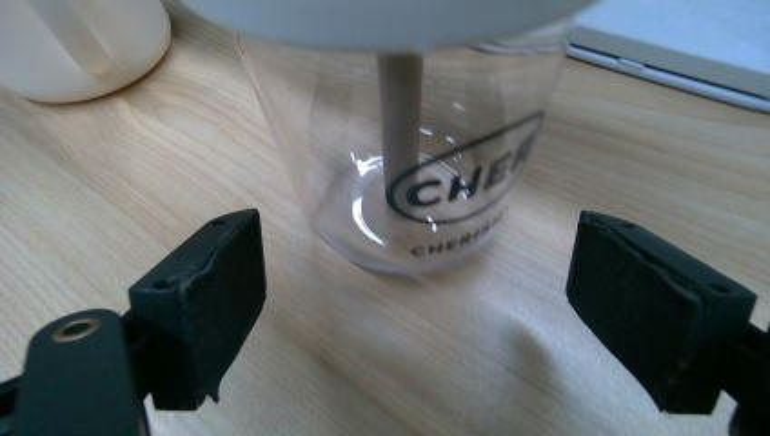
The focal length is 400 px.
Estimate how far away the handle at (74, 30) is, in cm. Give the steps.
Actual size ≈ 1.2 cm
Opposite edges: (60, 42), (86, 22)
Size in pixels = sqrt((86 - 60)^2 + (42 - 22)^2) = 33 px
Distance = focal length * actual size / size in pixels = 400 * 1.2 / 33 = 14.5 cm
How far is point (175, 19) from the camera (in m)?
0.23
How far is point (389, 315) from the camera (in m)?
0.12
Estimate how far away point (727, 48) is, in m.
0.16
